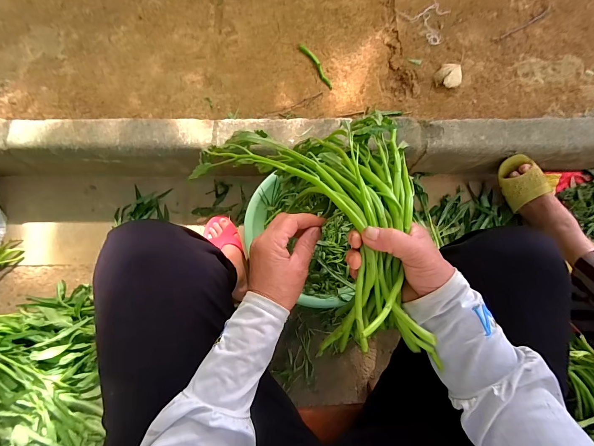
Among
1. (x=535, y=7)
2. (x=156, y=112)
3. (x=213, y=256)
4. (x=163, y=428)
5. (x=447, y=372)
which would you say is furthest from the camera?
(x=535, y=7)

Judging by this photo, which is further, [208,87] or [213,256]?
[208,87]

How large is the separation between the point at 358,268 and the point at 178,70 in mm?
837

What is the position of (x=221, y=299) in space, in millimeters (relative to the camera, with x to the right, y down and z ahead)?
(-91, 93, 357)

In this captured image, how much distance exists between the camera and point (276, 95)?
0.847 meters

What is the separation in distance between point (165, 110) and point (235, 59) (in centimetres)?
24.9

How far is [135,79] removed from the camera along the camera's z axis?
2.810 ft

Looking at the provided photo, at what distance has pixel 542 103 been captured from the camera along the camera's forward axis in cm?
84.9

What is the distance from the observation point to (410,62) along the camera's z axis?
874 millimetres

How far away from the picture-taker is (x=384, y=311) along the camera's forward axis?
27.0 centimetres

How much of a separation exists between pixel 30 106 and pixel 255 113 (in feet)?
1.979

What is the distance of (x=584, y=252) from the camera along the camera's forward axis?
0.674 meters

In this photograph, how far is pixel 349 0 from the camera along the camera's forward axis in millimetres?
943

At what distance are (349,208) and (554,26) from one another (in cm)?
110.3

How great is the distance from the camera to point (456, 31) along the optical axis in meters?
0.913

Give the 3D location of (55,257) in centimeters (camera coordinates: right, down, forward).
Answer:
(-62.9, 9.3, 77.5)

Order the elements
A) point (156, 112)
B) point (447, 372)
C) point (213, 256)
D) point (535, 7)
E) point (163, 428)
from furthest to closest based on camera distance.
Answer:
1. point (535, 7)
2. point (156, 112)
3. point (213, 256)
4. point (447, 372)
5. point (163, 428)

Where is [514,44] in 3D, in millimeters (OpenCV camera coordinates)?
(627, -513, 902)

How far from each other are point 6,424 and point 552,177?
4.717 ft

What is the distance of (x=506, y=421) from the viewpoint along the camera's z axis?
0.249 meters

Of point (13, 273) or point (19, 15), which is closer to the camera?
point (13, 273)

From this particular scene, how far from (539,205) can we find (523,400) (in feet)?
2.165
